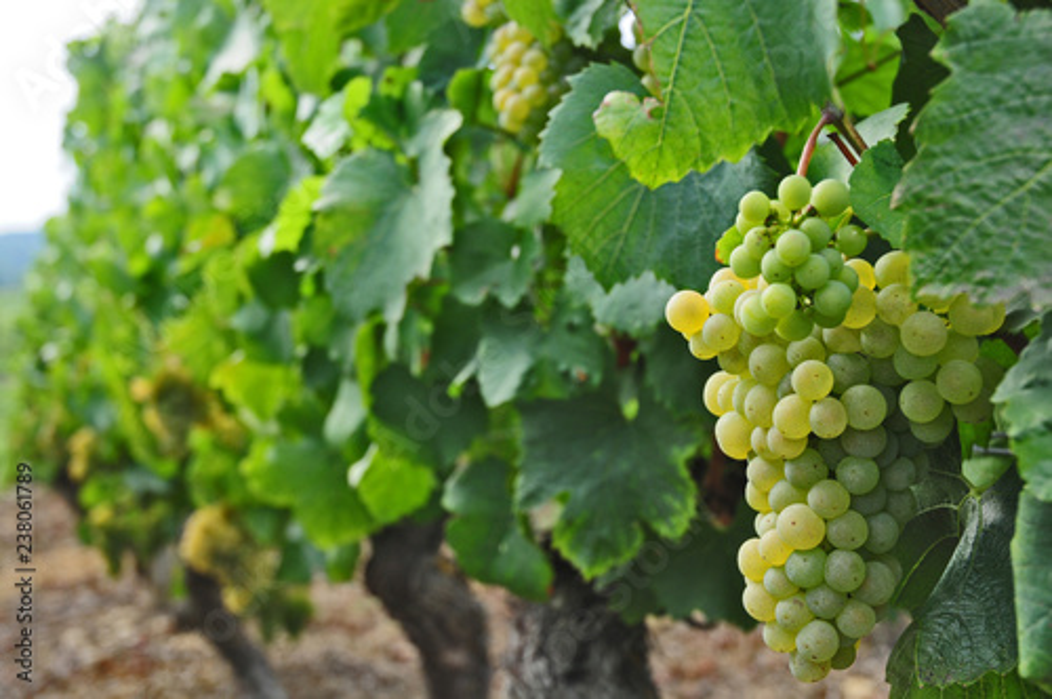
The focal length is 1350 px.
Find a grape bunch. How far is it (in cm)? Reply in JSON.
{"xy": [830, 407], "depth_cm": 50.6}
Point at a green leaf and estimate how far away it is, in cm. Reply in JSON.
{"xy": [630, 205], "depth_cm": 63.2}
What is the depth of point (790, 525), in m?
0.511
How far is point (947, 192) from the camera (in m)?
0.466
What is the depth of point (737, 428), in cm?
53.2
